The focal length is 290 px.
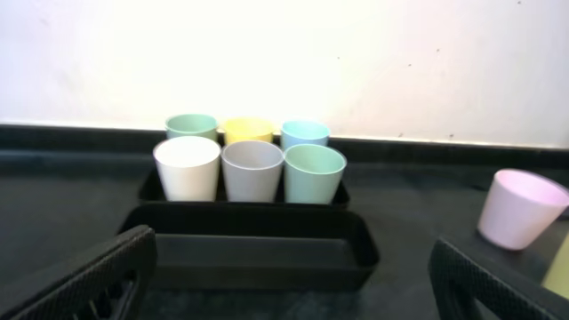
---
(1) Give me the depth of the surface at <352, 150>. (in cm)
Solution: That's 54.5 cm.
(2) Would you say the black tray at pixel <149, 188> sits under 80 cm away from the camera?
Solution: Yep
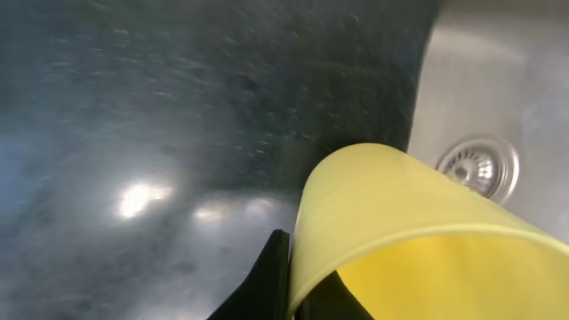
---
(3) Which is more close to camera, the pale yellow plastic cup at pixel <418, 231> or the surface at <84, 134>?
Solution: Going with the pale yellow plastic cup at pixel <418, 231>.
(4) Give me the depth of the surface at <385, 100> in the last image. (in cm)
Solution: The surface at <385, 100> in the last image sits about 15.7 cm away.
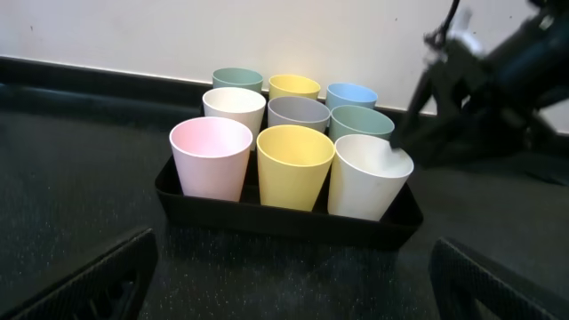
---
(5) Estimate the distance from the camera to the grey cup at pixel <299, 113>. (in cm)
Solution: It's 38.7 cm away.
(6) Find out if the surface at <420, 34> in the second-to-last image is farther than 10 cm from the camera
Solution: Yep
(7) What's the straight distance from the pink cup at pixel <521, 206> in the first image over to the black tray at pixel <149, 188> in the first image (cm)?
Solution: It's about 45.4 cm.
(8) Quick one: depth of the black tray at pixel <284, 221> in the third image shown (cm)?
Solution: Looks like 27.6 cm.
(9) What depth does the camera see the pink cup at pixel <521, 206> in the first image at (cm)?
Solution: Its depth is about 34.1 cm.
